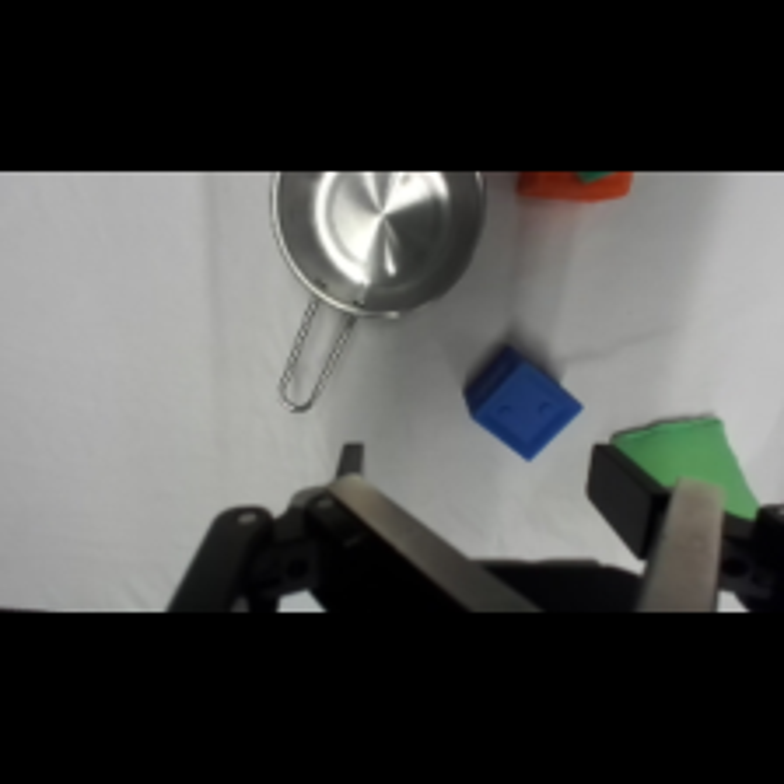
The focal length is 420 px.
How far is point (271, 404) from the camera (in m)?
0.355
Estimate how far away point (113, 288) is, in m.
0.330
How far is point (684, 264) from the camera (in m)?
0.307
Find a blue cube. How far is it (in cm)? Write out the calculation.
Location: (523, 404)
Endpoints: (489, 428), (546, 371)
Apparent size = sqrt((546 - 489)^2 + (428 - 371)^2) = 81 px
Actual size: about 5.5 cm
Depth = focal length * actual size / apparent size = 420 * 5.5 / 81 = 28.5 cm
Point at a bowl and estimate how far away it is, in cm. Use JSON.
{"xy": [379, 236], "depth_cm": 30.5}
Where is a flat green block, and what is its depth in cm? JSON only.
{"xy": [691, 460], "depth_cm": 33.0}
